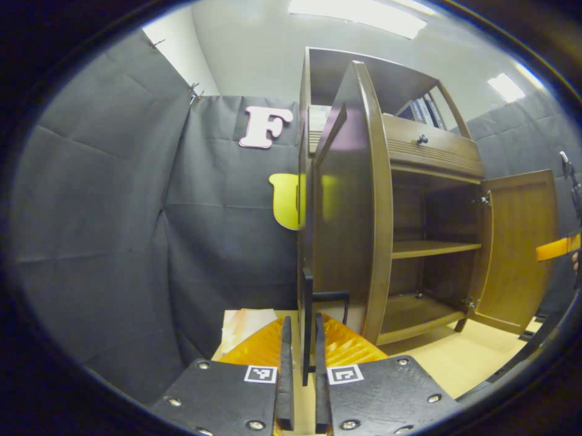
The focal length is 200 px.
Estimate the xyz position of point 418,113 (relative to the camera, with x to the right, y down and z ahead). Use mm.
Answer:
(508, -486, 567)

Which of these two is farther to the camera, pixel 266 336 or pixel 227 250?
pixel 227 250

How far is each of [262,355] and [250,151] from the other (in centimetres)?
100.2

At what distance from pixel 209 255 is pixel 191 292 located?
22.8 centimetres

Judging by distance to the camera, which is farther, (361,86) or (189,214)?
(189,214)

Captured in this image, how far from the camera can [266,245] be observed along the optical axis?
885 mm

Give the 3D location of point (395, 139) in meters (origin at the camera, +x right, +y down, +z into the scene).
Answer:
(0.257, -0.224, 0.404)

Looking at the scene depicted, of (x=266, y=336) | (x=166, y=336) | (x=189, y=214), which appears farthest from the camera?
(x=189, y=214)

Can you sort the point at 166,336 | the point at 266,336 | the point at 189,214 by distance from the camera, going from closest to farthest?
1. the point at 266,336
2. the point at 166,336
3. the point at 189,214

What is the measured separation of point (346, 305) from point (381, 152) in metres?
0.138

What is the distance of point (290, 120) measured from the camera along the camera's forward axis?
39.26 inches

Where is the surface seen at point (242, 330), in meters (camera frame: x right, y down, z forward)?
(-0.144, 0.364, 0.469)

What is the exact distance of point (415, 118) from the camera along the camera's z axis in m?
0.582

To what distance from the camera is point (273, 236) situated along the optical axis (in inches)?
35.10

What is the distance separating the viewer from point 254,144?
962 millimetres

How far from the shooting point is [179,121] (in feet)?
2.673

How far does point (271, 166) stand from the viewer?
3.109 ft

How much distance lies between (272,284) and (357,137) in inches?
33.67

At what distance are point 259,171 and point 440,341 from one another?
1182mm

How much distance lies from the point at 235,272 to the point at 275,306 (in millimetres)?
269

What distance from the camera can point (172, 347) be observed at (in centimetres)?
53.6

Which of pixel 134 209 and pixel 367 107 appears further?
pixel 134 209

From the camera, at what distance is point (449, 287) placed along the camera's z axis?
1.815 ft
